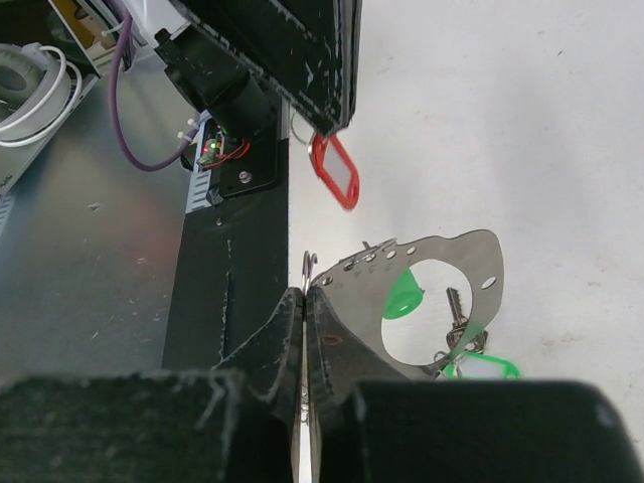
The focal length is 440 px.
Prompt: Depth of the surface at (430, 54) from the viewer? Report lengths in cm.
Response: about 46.0 centimeters

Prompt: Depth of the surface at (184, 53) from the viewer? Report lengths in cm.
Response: about 39.6 centimeters

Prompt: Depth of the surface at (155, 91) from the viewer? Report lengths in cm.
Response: about 63.7 centimeters

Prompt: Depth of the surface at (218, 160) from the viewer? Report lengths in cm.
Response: about 49.6 centimeters

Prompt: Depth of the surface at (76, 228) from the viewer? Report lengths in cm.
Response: about 54.3 centimeters

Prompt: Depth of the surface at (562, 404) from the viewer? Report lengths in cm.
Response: about 3.2 centimeters

